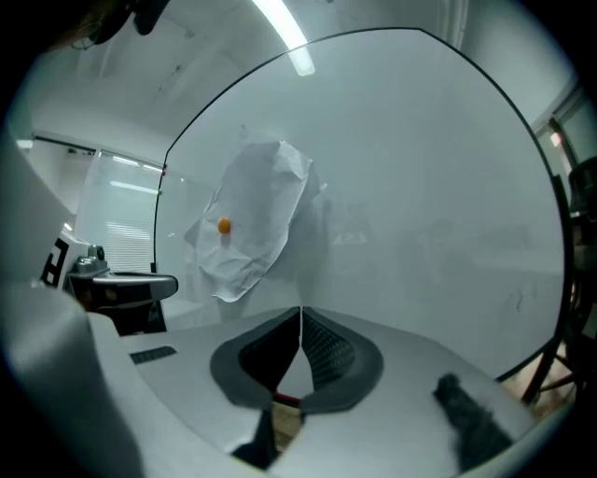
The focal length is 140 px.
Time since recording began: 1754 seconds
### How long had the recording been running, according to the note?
The recording had been running for 1754 seconds.

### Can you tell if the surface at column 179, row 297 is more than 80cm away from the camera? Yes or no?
No.

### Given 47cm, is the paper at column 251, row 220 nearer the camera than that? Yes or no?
Yes.

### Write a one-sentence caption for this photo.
A gripper faces a big glossy board with a wrinkled sheet hanging on it.

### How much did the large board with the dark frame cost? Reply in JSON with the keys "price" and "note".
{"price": null, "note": "The photo doesn't show what the board cost, so I can't tell."}

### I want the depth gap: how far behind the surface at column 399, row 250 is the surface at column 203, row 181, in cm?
15.6cm.

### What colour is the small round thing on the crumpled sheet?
Orange

